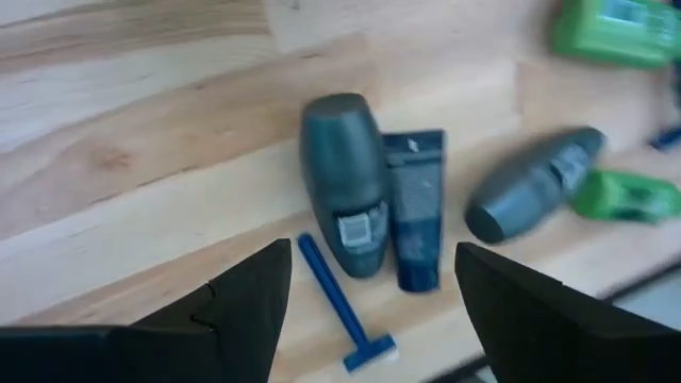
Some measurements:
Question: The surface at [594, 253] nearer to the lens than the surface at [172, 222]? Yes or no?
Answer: No

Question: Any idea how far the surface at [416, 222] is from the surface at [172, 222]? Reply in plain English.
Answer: The surface at [172, 222] lies at a distance from the surface at [416, 222] of about 14 cm.

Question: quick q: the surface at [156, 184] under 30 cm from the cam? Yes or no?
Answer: Yes

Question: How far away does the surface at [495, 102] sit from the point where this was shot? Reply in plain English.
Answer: From the look of it, the surface at [495, 102] is 22 cm from the camera.

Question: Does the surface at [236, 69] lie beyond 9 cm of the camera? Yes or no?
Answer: Yes

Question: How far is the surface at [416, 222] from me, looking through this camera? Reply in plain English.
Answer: Seen from the camera, the surface at [416, 222] lies at a depth of 21 cm.

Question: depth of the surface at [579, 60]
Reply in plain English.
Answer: From where the picture was taken, the surface at [579, 60] is about 23 cm away.

